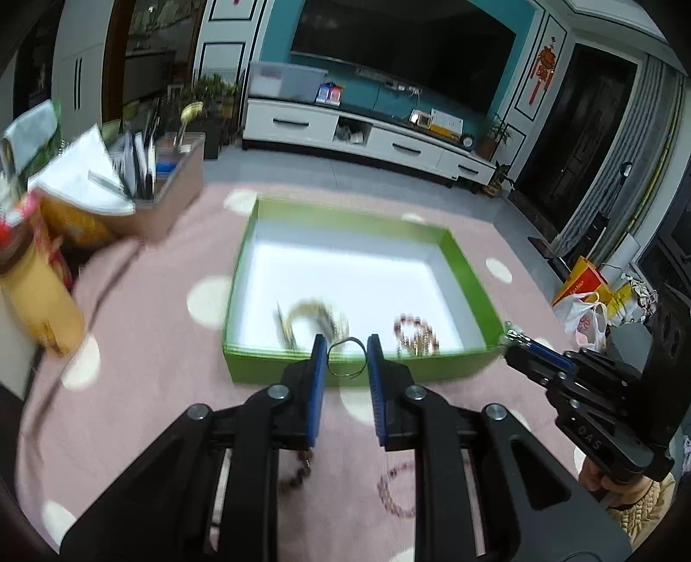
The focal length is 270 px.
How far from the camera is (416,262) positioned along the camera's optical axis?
414mm

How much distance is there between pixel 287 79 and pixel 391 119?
2.632ft

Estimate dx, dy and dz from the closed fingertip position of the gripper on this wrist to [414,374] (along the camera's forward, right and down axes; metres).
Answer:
(0.103, 0.066, 0.061)

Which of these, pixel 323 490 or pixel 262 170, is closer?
pixel 323 490

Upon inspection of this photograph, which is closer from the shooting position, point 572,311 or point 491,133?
point 572,311

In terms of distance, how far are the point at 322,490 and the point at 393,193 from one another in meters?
1.680

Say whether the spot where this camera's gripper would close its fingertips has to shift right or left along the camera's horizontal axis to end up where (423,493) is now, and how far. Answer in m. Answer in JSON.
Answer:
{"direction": "right", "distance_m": 0.017}

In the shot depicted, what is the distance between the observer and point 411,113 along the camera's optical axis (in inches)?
71.73

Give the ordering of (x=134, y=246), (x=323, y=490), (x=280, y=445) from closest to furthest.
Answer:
(x=280, y=445) → (x=323, y=490) → (x=134, y=246)

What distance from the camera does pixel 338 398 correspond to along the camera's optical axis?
234mm

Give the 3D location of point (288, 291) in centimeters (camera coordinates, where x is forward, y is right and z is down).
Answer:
(30.8, -6.7, 2.1)

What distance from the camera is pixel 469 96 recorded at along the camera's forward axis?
5.470 ft

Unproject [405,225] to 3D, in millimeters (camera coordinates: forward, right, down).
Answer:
(361, 84, -68)

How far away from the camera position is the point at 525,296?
44.6cm

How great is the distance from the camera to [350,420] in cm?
22.1

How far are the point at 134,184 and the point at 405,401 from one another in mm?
394

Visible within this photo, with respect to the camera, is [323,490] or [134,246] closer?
[323,490]

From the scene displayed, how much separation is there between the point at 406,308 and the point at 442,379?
10.8 centimetres

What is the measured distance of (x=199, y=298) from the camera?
0.266 metres

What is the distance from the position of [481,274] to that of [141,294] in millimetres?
534

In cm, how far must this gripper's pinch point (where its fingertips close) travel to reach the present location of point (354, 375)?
10.3

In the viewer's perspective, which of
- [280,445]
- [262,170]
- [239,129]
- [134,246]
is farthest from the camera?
[239,129]

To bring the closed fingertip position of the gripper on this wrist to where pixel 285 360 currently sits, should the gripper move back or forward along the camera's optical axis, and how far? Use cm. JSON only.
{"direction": "forward", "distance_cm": 4.8}

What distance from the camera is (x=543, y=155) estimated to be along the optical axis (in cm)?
208.3

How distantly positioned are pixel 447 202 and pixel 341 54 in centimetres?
134.5

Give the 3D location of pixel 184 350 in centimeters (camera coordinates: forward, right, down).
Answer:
(22.0, -16.0, 7.6)

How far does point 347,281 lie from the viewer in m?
0.345
